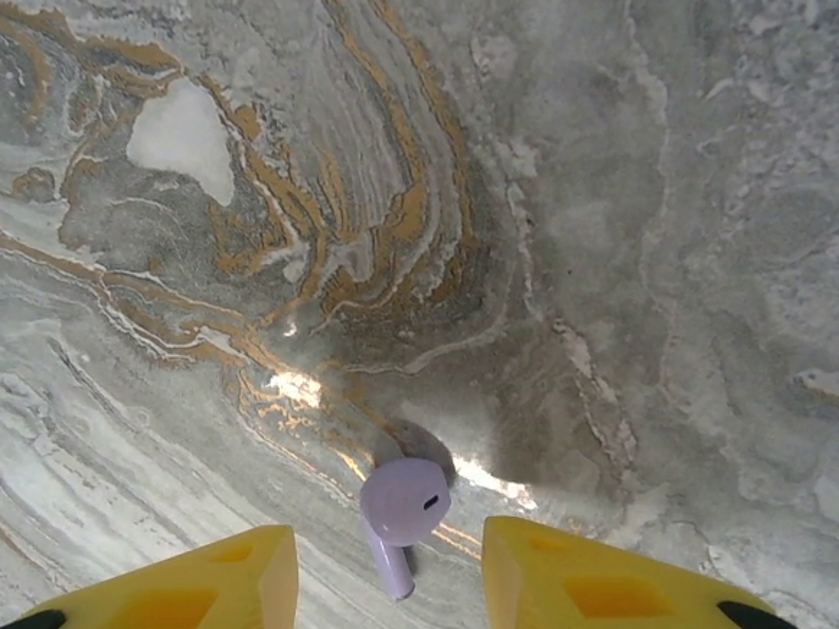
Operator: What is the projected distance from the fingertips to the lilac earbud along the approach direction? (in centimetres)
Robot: 1 cm
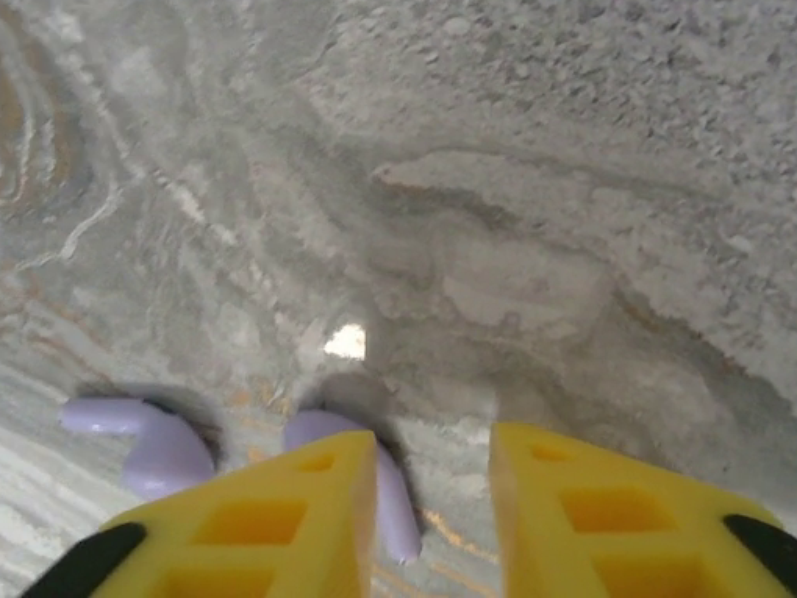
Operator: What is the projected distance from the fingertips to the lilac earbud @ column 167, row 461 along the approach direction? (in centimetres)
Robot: 1 cm
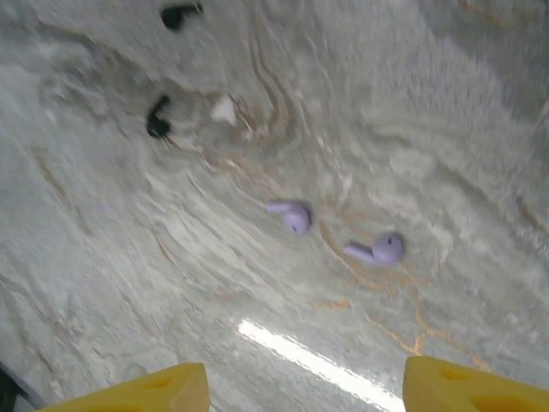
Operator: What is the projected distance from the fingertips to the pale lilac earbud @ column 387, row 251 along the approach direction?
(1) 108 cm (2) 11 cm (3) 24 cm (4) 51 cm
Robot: (2) 11 cm
